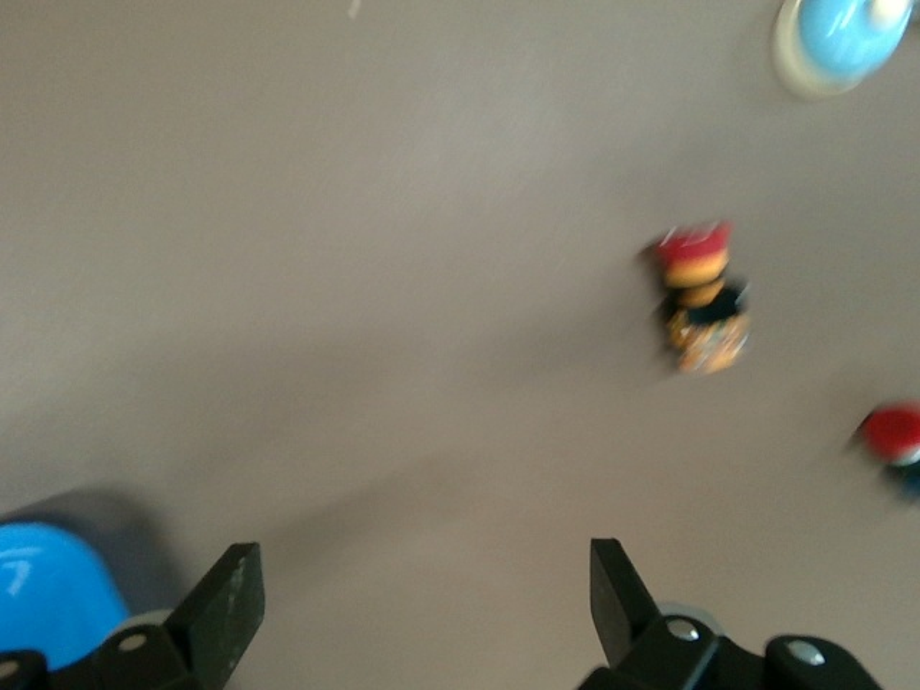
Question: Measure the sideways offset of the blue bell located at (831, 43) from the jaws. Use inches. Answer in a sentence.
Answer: My estimate is 8 inches right.

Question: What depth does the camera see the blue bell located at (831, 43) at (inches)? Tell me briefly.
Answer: 12 inches, roughly.

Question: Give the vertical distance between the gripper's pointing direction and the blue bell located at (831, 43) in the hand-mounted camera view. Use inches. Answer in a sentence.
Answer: Offset is 8 inches up.

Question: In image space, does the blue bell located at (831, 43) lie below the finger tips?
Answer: No.

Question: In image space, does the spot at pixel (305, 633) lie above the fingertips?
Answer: No.

